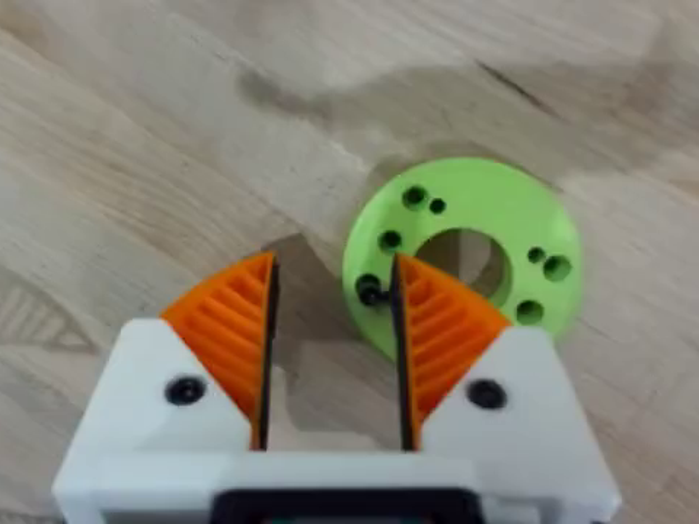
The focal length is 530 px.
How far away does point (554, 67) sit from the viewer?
209 millimetres

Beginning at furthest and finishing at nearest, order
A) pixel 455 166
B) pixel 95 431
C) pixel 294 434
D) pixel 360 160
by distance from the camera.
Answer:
pixel 294 434 → pixel 360 160 → pixel 455 166 → pixel 95 431

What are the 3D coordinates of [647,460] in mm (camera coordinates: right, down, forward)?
(126, 84, 232)

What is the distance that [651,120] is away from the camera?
0.685 ft

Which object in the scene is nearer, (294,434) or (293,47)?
(293,47)

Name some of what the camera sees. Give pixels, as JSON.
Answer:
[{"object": "green ring", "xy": [465, 261]}]

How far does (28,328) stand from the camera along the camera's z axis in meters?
0.249

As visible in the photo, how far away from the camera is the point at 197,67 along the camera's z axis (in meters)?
0.221

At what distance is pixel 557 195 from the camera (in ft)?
0.711

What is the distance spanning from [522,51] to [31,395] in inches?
10.70

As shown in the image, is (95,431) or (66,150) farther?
(66,150)

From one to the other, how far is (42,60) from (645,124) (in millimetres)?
251

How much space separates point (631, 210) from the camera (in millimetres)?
215

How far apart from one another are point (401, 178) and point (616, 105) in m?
0.088

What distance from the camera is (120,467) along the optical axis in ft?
0.369

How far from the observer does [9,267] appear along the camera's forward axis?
0.245 metres

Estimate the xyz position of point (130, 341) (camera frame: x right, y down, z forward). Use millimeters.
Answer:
(-63, 23, 151)

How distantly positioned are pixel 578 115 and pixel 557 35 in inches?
1.25
